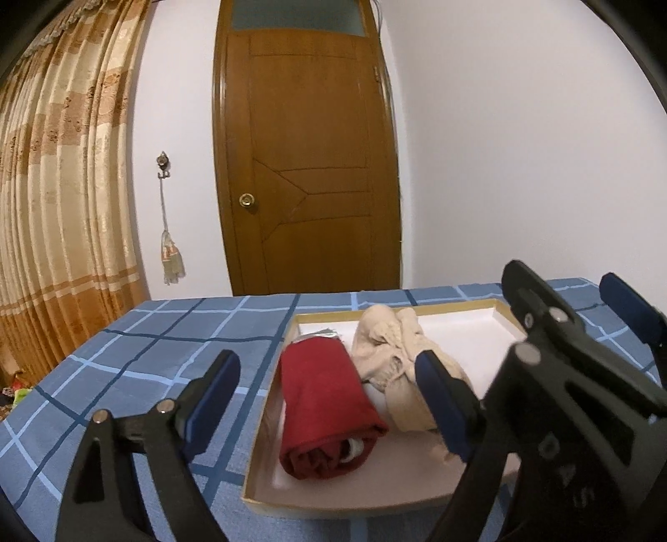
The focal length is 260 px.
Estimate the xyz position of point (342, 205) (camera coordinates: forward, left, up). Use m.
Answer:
(1.174, -0.074, 0.380)

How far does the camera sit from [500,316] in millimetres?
311

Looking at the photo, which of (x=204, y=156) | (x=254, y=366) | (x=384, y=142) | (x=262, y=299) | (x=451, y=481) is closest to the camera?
(x=451, y=481)

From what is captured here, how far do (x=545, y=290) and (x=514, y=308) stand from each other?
1.4 centimetres

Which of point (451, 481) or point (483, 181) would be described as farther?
point (483, 181)

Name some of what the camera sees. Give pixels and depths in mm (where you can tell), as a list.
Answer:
- rolled red garment (325, 407): 158 mm
- shallow drawer (511, 321)
- blue plaid bedspread (159, 346): 317 mm

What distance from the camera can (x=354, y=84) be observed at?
99.0cm

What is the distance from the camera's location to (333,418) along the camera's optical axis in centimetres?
14.8

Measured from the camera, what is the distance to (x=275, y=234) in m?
1.129

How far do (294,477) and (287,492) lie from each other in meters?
0.014

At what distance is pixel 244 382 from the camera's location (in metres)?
0.249

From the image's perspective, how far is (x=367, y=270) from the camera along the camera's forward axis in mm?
1309

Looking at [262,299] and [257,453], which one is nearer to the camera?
[257,453]

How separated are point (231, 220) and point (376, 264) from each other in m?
0.748

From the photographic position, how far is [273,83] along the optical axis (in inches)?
35.29

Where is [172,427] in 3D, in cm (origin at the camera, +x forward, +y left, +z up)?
(6.0, 4.7, -4.4)

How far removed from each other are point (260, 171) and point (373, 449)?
1113 mm

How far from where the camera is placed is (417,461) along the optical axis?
146 millimetres
